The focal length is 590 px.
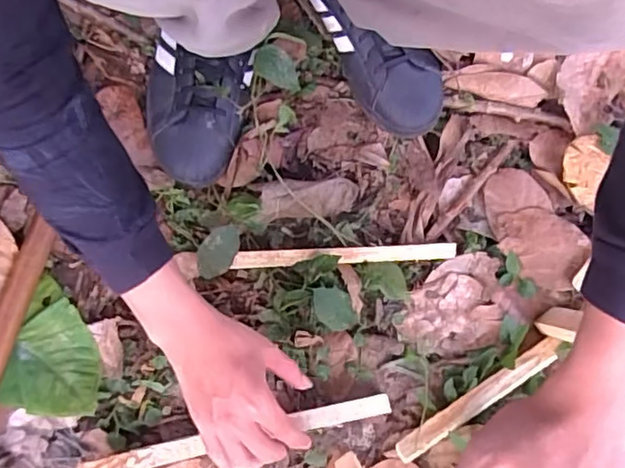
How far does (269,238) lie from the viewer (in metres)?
0.62

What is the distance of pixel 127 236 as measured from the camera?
1.508 ft

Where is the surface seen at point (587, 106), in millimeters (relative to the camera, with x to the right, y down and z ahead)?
(301, -139, 619)

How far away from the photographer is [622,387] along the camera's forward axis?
30.3 cm

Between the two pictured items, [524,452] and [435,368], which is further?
[435,368]

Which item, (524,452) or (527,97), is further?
(527,97)

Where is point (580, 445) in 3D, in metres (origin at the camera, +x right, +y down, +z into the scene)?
(0.139, 0.109, 0.299)

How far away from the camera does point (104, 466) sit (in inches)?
21.75

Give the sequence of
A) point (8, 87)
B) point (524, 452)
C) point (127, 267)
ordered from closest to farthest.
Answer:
point (524, 452), point (8, 87), point (127, 267)

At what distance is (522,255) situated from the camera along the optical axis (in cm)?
59.7

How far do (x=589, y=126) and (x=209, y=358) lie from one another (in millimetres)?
456

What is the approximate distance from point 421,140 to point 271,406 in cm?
32.0

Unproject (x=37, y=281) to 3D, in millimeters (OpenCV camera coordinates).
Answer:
(-271, 47, 603)

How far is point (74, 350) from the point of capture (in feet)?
1.97

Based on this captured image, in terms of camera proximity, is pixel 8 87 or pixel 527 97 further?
pixel 527 97

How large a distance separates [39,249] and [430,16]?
435mm

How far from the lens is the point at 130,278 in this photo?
0.47 m

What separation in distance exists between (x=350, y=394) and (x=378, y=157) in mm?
252

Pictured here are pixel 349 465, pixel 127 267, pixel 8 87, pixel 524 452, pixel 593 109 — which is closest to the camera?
pixel 524 452

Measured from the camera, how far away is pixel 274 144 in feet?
2.05

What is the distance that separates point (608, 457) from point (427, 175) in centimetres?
36.9

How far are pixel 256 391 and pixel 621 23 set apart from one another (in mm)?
374

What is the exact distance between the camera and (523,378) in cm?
57.4
